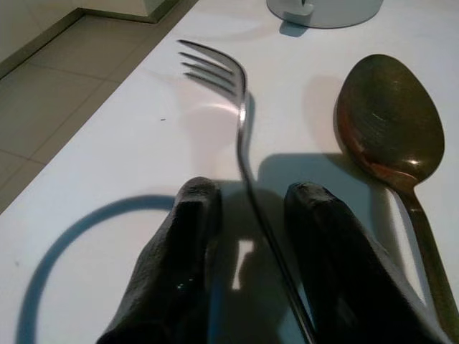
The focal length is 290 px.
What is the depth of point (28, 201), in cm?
11.6
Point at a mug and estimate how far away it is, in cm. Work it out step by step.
Location: (314, 13)
Edge pixels: (275, 13), (375, 13)
Apparent size = 375 - 275 = 100 px
Physical size ≈ 6.0 cm
Distance from the camera = focal length * physical size / apparent size = 290 * 6.0 / 100 = 17.4 cm
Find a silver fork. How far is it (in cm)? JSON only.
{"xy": [225, 78], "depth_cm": 15.2}
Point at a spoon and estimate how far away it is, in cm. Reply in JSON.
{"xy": [389, 125], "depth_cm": 11.2}
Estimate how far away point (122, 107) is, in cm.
14.8
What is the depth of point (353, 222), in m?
0.083
